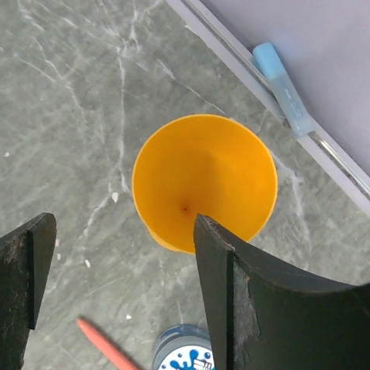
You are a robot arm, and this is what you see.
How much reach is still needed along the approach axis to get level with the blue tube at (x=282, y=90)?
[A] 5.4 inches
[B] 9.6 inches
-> [B] 9.6 inches
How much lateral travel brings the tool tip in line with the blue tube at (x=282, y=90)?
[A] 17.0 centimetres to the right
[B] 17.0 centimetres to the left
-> [A] 17.0 centimetres to the right
